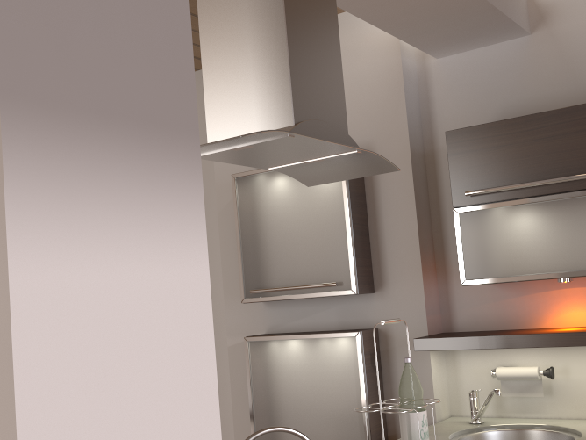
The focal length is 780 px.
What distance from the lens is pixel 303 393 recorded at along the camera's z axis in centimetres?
335

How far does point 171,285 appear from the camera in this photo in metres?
1.22

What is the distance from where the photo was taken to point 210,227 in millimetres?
4063

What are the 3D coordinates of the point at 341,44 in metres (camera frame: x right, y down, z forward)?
(0.22, -0.78, 3.50)

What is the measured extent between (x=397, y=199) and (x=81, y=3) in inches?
91.5

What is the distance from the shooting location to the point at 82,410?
104cm

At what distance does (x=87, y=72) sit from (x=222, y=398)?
3.07m

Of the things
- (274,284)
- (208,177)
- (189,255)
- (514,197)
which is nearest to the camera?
(189,255)

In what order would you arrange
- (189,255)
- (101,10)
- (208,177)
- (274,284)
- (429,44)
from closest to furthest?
(101,10), (189,255), (429,44), (274,284), (208,177)

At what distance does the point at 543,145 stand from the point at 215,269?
6.04 feet

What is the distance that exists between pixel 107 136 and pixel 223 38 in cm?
78

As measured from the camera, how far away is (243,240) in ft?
11.7

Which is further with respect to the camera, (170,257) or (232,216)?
(232,216)

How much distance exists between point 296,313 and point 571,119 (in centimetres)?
147

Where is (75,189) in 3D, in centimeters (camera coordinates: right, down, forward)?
(-30, -4, 107)

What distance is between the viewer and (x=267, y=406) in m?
3.45

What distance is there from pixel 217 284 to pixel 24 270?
3049 mm

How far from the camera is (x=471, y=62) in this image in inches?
131

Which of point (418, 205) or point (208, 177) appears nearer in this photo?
point (418, 205)

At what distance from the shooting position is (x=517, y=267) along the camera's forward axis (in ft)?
9.43

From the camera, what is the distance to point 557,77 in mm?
3129

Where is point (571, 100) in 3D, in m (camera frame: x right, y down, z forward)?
(1.08, -0.46, 3.10)
